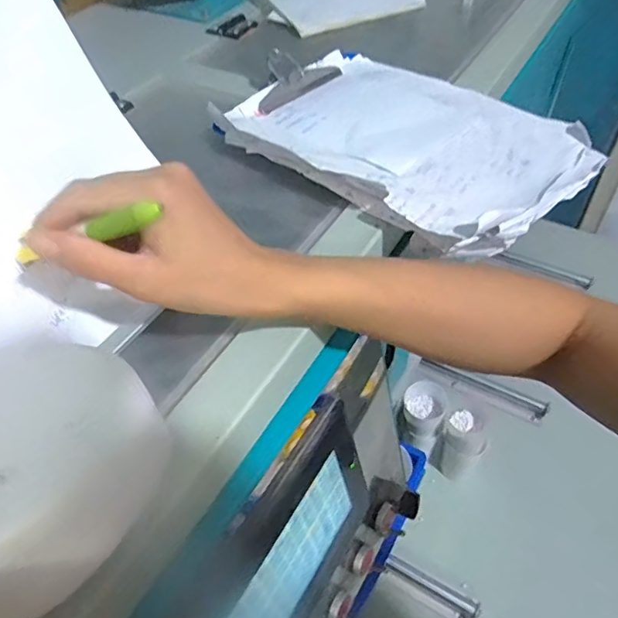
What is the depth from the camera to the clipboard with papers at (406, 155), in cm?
47.0
